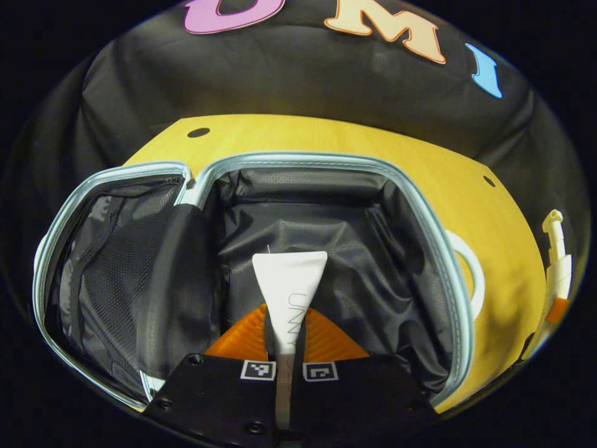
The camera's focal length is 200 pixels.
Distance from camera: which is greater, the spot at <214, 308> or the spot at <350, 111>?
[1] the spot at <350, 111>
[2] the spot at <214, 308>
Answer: 1
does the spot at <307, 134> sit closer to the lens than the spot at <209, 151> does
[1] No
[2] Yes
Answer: 1
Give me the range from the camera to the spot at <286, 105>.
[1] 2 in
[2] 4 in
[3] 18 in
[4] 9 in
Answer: 3
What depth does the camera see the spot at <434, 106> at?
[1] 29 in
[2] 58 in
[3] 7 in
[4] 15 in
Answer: 4
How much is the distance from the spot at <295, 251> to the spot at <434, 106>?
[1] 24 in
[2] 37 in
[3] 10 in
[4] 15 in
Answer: 1
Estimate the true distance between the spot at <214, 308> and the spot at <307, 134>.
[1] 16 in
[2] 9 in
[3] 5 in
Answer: 1
